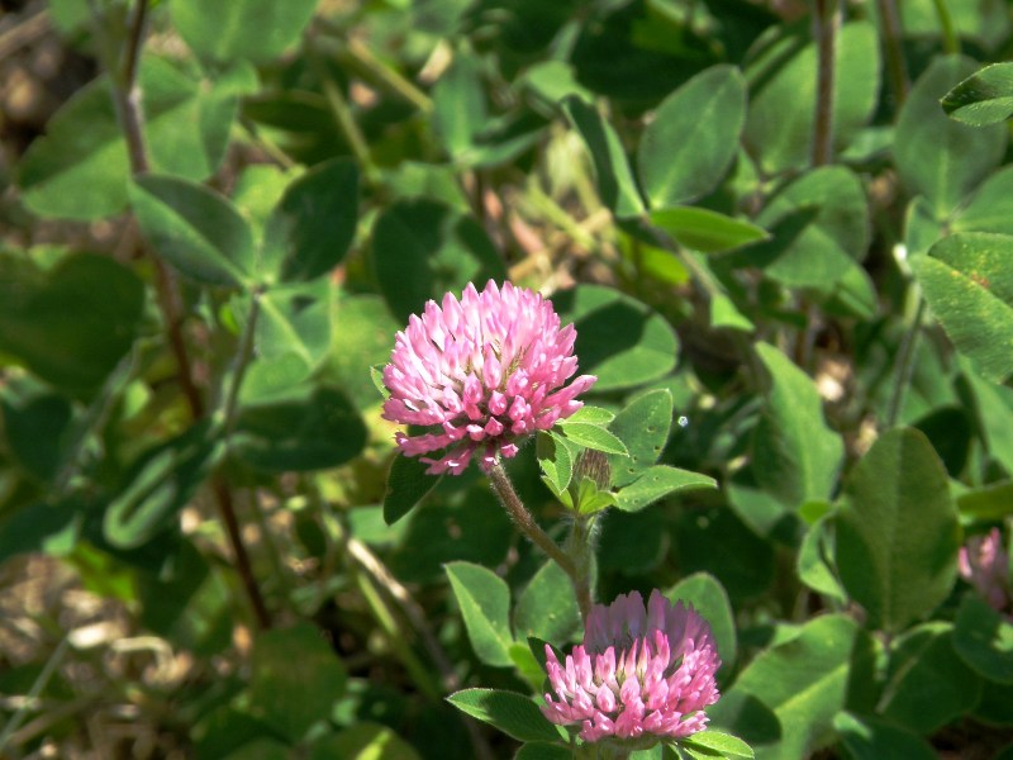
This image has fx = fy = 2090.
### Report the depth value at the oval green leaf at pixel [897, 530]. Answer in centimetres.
31.9 centimetres from the camera.

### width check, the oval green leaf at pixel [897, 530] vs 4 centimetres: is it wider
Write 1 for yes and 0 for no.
0

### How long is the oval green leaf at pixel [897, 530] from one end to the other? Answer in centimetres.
3.1 centimetres.

